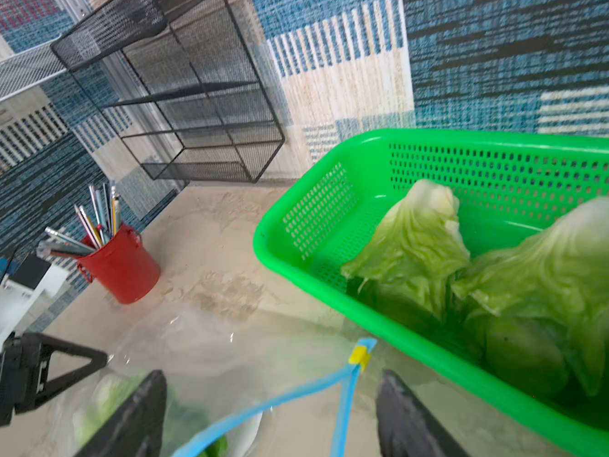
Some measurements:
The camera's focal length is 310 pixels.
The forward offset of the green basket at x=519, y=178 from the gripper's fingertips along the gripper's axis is 26.6 cm.
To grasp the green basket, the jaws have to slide right.
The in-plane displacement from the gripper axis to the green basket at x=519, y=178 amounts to 27.4 cm to the right and 3.0 cm down.
